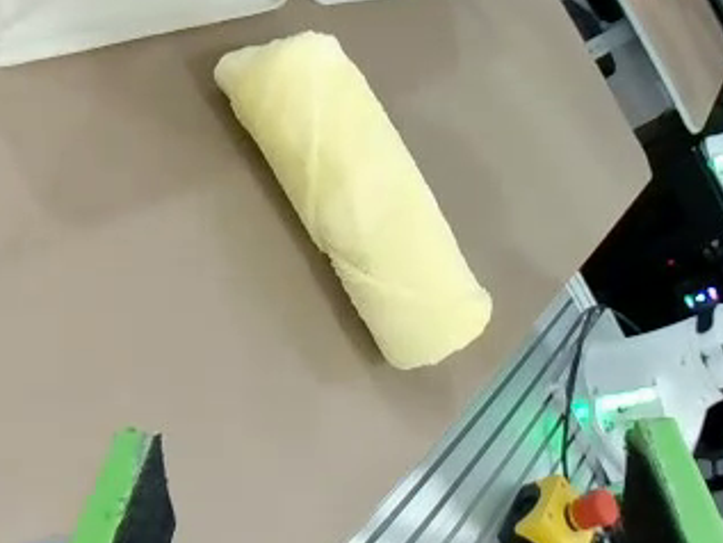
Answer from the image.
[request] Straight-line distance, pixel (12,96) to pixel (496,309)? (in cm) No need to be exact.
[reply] Roughly 41 centimeters in a straight line.
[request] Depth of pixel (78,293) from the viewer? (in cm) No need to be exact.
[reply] 39 centimeters, roughly.
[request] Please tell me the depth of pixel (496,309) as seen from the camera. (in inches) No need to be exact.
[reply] I'd estimate 26 inches.
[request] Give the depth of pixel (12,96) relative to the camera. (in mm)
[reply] It's roughly 392 millimeters from the lens.
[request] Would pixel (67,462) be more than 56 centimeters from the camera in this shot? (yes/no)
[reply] No
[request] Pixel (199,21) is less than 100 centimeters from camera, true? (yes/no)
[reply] Yes
